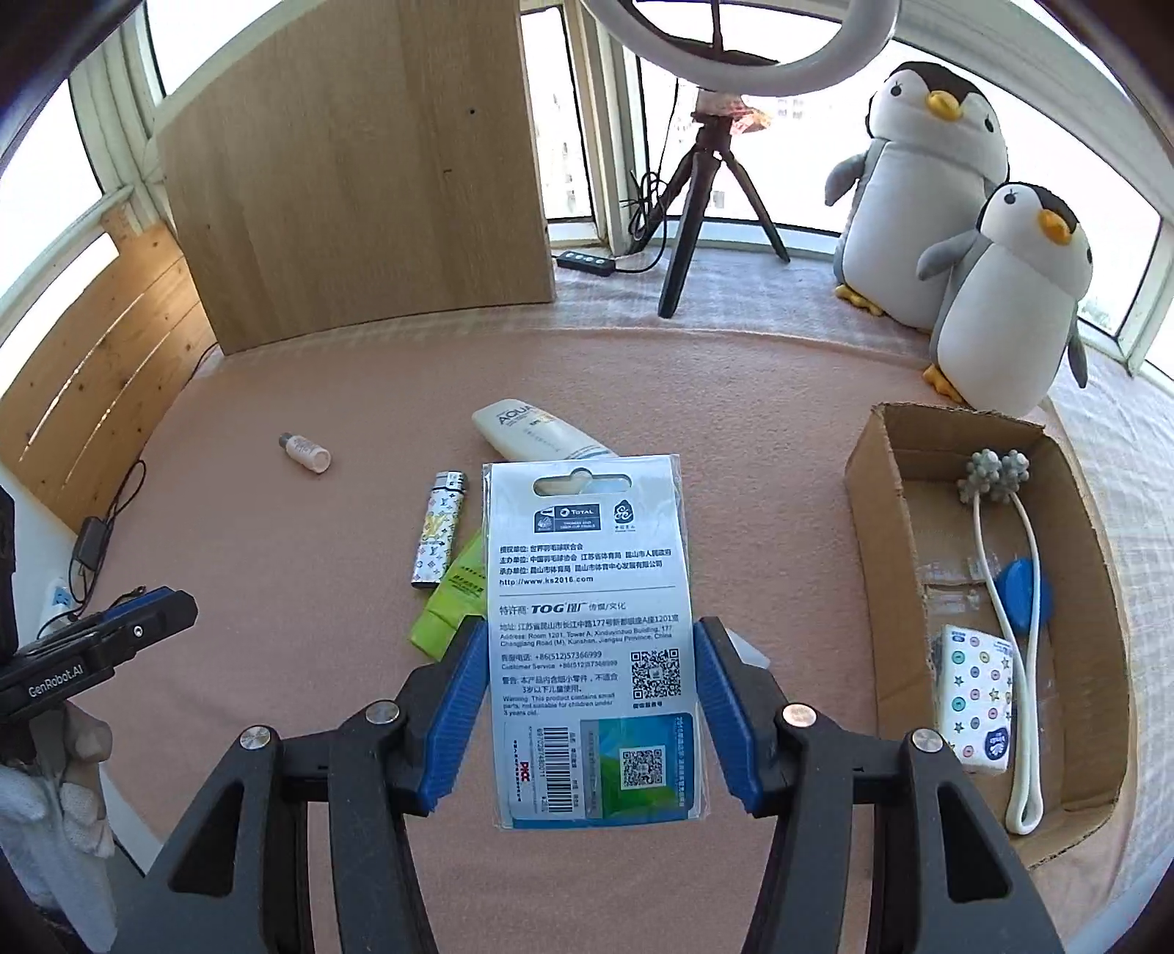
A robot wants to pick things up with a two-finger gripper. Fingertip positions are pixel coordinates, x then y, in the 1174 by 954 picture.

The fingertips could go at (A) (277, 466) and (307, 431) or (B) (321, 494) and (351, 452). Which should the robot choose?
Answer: A

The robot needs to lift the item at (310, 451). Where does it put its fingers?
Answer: [[291, 473], [318, 438]]

